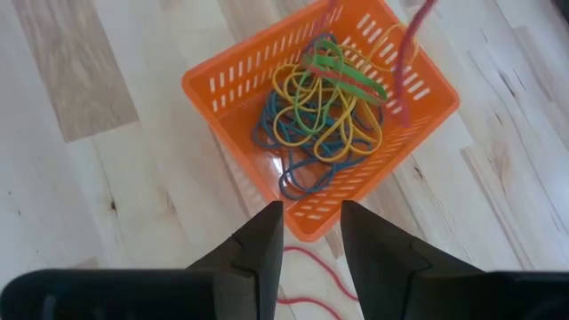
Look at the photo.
1. Give the fingertip-relative position of the basket at (226, 84), gripper frame. (Unit: mm)
left: 49 millimeters, up: 37 millimeters, forward: 93 millimeters
